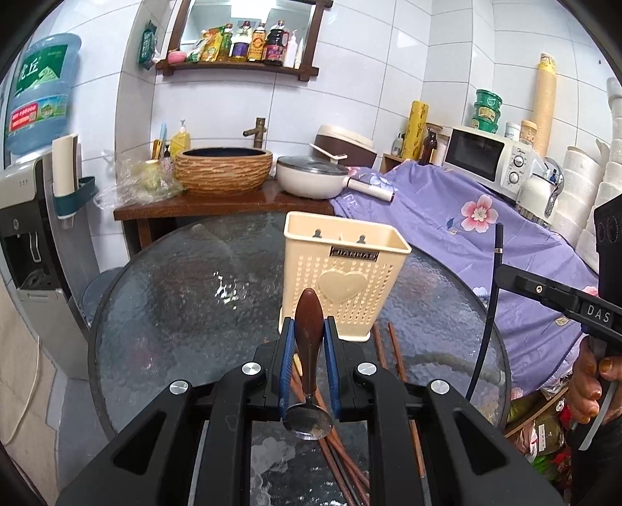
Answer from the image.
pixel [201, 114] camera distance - 906 millimetres
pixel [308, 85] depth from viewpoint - 989 millimetres
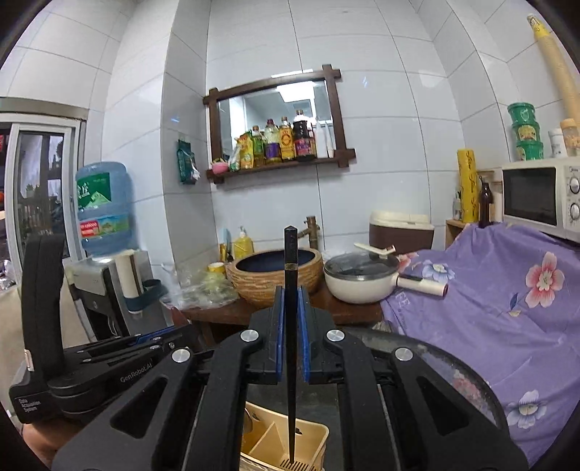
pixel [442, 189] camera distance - 977 millimetres
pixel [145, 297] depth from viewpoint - 710 millimetres
